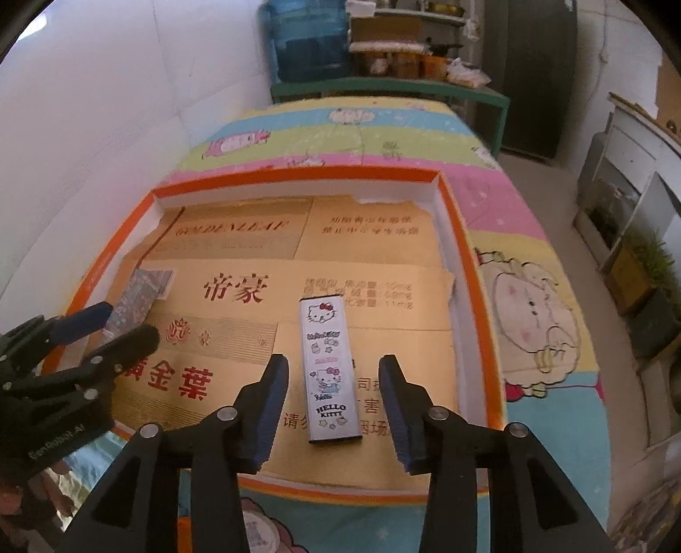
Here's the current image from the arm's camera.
Between the surface at (335, 98) and the surface at (518, 295), the distance is five hundred ninety-one millimetres.
Relative to the camera, the surface at (409, 107) is deeper than the surface at (369, 493) by three hundred eighty-three millimetres.
From the lens, the surface at (329, 343) is about one hundred thirty-three millimetres away.
Of the surface at (208, 301) and the surface at (206, 216), the one nearer the lens is the surface at (208, 301).
Depth comparison of the surface at (518, 295) and the surface at (335, 98): the farther is the surface at (335, 98).
